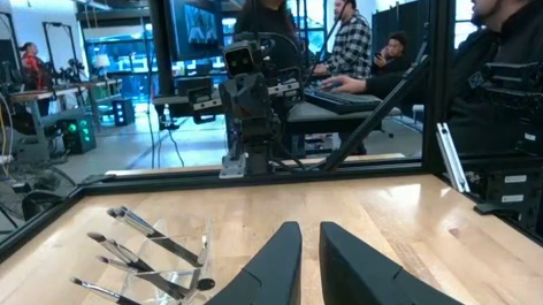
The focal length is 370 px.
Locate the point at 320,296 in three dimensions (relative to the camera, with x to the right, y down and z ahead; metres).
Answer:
(0.053, 0.157, 0.399)

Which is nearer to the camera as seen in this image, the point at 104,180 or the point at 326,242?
the point at 326,242

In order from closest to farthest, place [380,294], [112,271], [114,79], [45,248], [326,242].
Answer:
[380,294] < [326,242] < [112,271] < [45,248] < [114,79]

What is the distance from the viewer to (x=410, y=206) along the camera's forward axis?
2.027 feet

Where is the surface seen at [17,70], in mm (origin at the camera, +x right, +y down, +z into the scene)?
(-3037, -975, 4455)

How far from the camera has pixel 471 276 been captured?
1.360 ft

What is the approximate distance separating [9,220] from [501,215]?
3.04 metres

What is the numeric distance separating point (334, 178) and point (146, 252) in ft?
1.33

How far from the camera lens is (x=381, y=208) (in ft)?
2.02

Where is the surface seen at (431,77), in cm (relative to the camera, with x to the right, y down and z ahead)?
(31.0, -14.4, 72.8)

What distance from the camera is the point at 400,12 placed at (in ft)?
11.83

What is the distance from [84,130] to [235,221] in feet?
15.08

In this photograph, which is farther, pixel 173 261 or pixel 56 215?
pixel 56 215

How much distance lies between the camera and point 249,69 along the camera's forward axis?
612mm

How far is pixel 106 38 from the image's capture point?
492.8cm

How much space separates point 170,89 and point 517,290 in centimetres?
108.4

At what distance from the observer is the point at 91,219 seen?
0.65m

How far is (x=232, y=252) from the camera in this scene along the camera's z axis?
50.6cm

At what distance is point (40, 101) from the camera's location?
14.963ft

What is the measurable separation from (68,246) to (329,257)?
569mm

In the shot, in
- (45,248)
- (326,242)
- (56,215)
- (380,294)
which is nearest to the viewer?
(380,294)

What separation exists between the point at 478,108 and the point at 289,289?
89.0 cm
